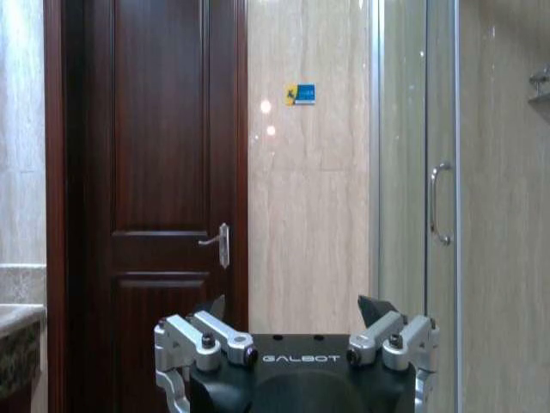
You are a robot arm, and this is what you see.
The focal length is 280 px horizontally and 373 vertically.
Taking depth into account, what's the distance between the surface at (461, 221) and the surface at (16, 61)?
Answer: 66.0 in
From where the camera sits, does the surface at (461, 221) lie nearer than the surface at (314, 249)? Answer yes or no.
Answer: Yes
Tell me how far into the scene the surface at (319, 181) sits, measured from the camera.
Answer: 45.5 in
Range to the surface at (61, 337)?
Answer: 43.7 in
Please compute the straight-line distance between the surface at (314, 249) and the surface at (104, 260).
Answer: 36.6 in
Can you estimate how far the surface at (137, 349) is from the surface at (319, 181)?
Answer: 38.2 in
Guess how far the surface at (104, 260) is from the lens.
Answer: 48.1 in
